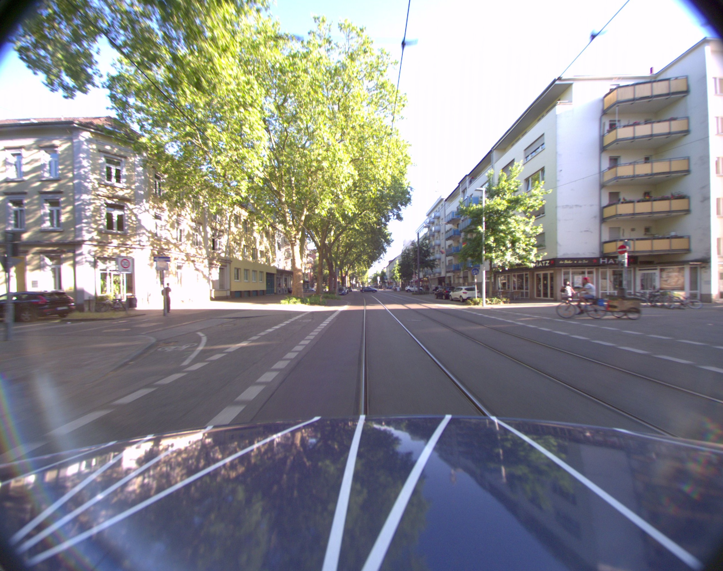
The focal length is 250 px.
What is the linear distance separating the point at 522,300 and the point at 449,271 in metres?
19.8

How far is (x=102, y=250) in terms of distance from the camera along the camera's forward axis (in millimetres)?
17911

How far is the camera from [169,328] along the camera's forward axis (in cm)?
1105

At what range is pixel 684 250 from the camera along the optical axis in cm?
1774

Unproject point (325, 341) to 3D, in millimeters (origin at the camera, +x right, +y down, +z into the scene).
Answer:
(-1159, 1642, 7810)

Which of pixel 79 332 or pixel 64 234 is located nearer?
pixel 79 332

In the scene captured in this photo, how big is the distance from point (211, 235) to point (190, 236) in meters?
3.40

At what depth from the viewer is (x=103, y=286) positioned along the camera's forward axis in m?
18.3

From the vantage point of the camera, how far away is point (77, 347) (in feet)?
25.7

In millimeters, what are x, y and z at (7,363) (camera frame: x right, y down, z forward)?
(-8625, 1814, 6156)

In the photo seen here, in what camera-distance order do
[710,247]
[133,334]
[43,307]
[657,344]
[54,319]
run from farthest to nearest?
[710,247], [54,319], [43,307], [133,334], [657,344]

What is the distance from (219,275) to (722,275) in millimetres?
43267

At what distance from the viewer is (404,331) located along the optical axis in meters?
9.20

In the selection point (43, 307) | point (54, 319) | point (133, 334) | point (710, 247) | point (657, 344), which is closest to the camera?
point (657, 344)

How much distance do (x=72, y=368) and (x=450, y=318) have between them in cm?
1276

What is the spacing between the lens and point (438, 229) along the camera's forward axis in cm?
4980

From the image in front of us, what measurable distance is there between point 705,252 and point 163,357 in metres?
30.0

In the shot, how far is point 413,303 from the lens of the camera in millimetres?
22429

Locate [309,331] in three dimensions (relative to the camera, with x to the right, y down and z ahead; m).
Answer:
(-2.07, 1.67, 9.88)

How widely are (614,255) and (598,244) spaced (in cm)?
133

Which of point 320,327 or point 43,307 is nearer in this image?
point 320,327

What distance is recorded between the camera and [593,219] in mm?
19695
